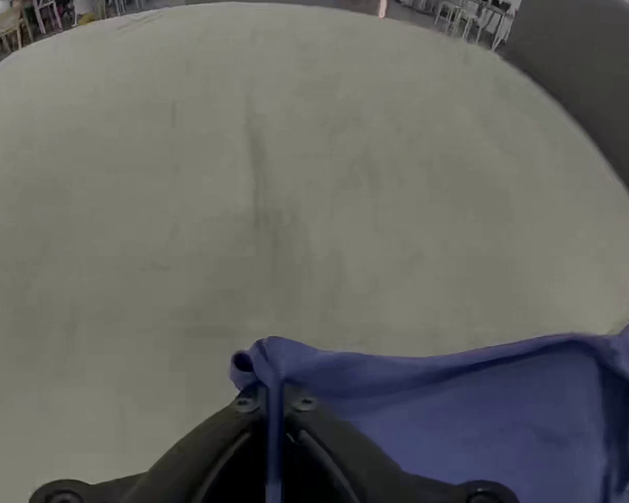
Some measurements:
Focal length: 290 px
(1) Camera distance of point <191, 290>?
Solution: 20.1cm
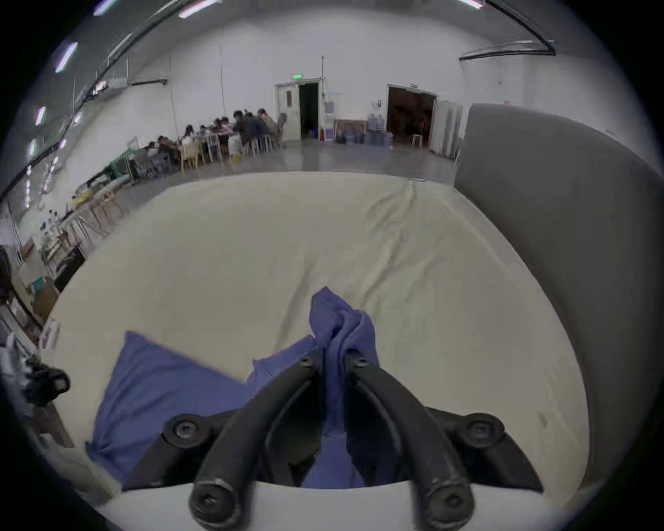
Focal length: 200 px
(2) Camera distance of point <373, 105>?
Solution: 477.7cm
